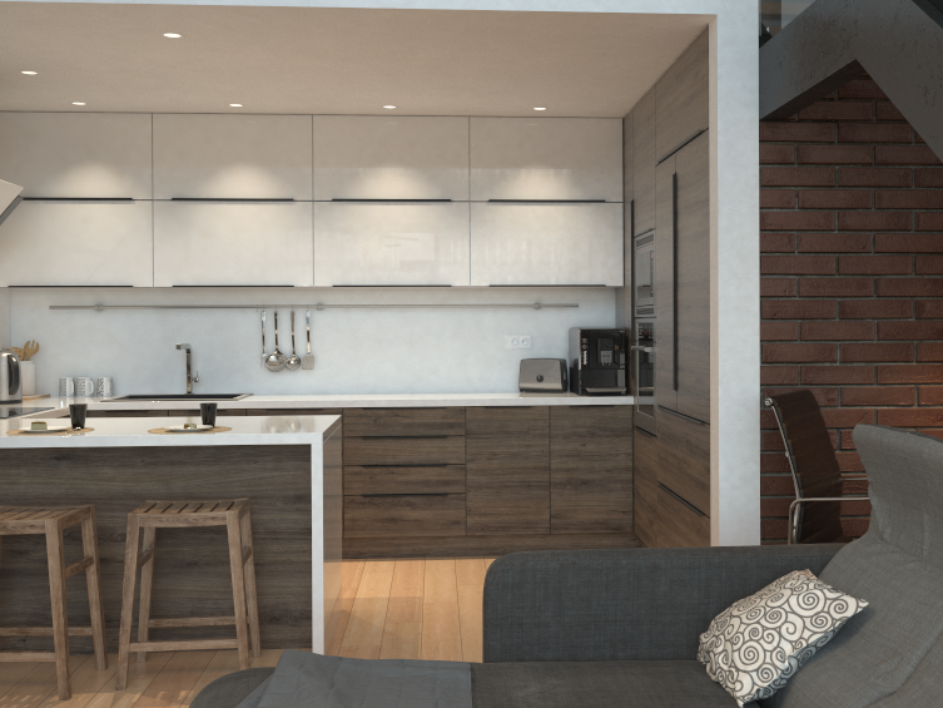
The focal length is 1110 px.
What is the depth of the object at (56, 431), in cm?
416.7
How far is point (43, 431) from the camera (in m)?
4.12
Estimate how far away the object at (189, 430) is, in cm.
417.9
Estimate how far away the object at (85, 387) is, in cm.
624.8
